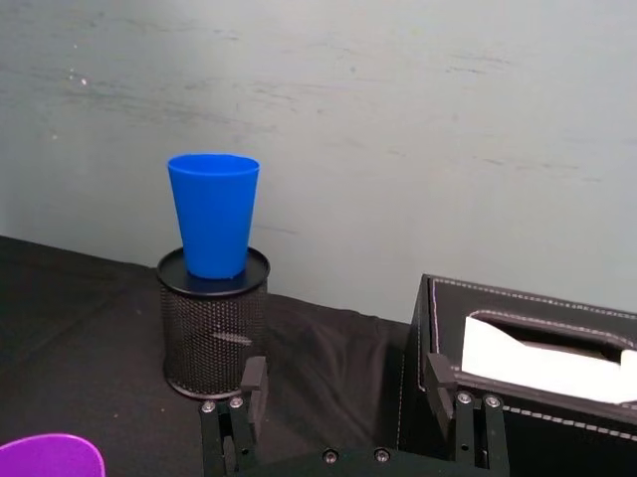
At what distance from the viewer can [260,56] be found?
0.644 metres

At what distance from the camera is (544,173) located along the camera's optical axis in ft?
2.036

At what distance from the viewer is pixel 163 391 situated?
0.304 m

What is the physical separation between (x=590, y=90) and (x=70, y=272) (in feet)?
2.430

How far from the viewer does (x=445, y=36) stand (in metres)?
0.579

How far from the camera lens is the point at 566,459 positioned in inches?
8.26

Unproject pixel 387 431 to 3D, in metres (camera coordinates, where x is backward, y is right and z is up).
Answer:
(-0.289, 0.052, -0.143)

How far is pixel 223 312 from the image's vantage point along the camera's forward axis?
10.53 inches

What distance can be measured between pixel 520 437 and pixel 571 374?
5.0 centimetres

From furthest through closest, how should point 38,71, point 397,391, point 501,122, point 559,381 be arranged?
point 38,71 → point 501,122 → point 397,391 → point 559,381

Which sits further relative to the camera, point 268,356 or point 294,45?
point 294,45

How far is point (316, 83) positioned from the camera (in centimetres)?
64.1

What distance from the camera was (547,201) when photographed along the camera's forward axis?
63.5 cm

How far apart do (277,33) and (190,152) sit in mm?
265

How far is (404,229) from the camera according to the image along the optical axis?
70.5 cm

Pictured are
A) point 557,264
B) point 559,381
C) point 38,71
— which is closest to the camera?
point 559,381

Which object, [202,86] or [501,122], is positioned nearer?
[501,122]

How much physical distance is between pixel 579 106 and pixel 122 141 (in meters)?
0.789

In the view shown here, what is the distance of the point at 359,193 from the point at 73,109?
1.900 feet

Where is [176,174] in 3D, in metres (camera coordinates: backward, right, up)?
(-0.248, -0.090, 0.041)

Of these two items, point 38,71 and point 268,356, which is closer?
point 268,356

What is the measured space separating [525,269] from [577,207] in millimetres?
133

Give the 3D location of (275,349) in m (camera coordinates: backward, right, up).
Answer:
(-0.361, -0.039, -0.102)
